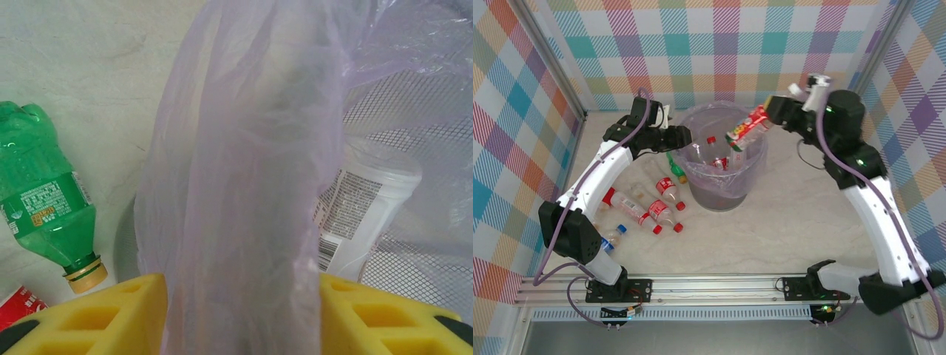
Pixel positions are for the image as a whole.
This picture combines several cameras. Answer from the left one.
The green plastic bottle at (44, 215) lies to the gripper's left.
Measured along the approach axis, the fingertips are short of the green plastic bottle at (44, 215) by 11.6 centimeters.
